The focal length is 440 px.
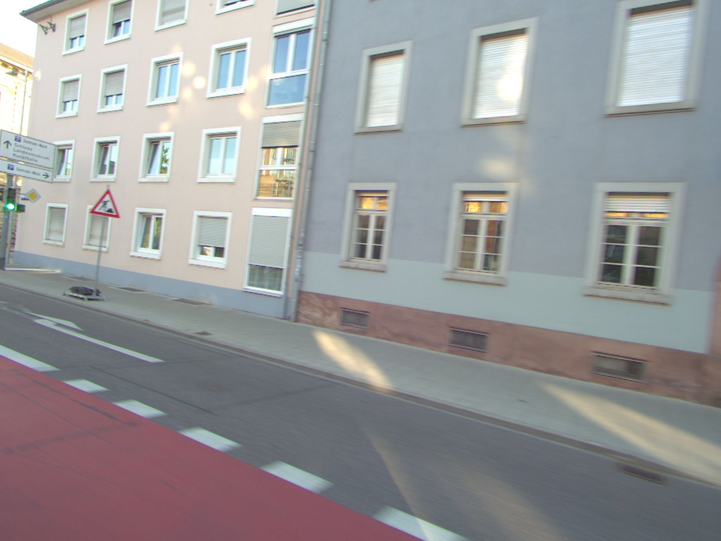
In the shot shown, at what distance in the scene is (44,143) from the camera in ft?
58.1

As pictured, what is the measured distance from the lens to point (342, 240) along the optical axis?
11.8 m

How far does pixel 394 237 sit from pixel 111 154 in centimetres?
1313

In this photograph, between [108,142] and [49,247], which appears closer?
[108,142]

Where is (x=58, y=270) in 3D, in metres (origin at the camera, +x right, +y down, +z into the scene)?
(-12.79, 0.01, 18.64)

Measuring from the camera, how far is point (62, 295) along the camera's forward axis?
40.3 ft

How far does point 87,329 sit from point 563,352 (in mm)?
9278

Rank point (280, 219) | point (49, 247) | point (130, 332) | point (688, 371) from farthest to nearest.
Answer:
point (49, 247) > point (280, 219) > point (130, 332) > point (688, 371)

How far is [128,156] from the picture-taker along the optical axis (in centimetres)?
1671

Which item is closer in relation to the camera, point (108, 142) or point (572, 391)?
point (572, 391)

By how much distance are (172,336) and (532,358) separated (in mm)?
7355

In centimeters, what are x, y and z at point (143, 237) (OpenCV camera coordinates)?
(-808, -119, 1639)

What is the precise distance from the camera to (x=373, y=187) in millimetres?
11372

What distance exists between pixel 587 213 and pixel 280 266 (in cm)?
794

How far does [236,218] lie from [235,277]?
1.73m

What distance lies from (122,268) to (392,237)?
1118cm

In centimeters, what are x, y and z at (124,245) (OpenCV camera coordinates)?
(-883, -89, 1651)

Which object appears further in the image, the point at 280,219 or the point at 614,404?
the point at 280,219

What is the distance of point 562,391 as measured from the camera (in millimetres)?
7802

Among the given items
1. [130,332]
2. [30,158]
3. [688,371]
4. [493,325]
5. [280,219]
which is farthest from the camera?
[30,158]

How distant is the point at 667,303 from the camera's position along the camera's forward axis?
26.5ft

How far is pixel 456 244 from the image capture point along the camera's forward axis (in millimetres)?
10293

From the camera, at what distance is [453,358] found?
967cm
